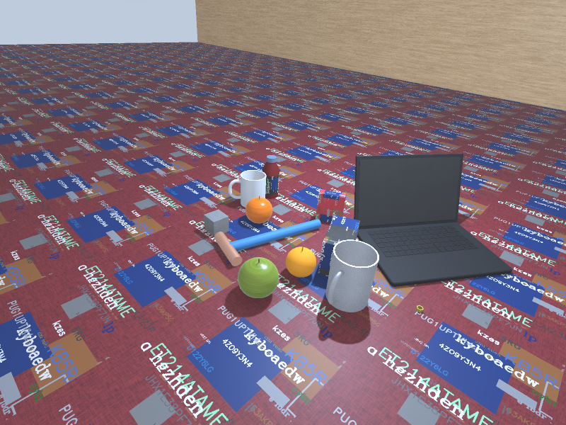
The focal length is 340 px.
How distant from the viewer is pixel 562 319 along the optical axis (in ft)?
2.307

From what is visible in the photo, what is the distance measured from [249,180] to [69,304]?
51.4 cm

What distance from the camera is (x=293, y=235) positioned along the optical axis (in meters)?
0.901

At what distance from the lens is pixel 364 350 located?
605mm

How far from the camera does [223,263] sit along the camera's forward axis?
0.787 metres

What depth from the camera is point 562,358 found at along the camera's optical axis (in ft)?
2.029

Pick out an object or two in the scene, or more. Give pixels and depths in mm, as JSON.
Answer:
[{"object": "cube", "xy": [216, 222], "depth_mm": 856}, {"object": "mug", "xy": [250, 185], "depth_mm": 968}, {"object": "bottle", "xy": [272, 177], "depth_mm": 1029}, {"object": "box", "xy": [330, 205], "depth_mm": 940}]

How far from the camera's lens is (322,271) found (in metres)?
0.771

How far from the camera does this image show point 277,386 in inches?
21.20

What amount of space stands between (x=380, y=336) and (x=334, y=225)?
0.264 metres

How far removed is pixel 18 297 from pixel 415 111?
2219mm

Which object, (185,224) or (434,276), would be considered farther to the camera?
(185,224)

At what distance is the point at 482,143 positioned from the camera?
1.704 m

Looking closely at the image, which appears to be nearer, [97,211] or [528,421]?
[528,421]

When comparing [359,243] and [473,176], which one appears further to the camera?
[473,176]

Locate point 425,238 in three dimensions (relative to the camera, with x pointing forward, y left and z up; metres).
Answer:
(0.907, -0.380, -0.069)

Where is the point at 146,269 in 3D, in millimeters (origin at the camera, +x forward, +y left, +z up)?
(752, 301, -126)

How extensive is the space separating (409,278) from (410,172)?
31.2cm
